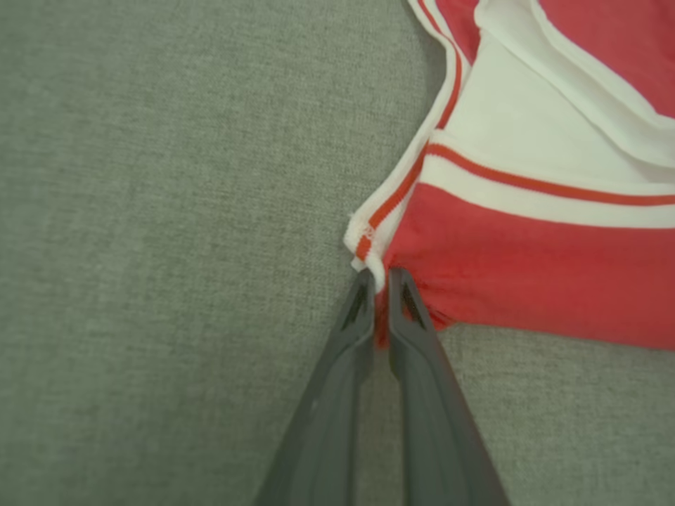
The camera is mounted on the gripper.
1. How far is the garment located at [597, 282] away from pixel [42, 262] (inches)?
6.3 inches
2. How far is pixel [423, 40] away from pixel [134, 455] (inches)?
6.5 inches
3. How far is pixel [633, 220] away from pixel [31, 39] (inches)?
8.3 inches
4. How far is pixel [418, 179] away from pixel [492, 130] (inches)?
1.5 inches
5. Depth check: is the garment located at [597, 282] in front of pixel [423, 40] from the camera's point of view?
yes
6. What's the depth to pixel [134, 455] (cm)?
8.3 centimetres
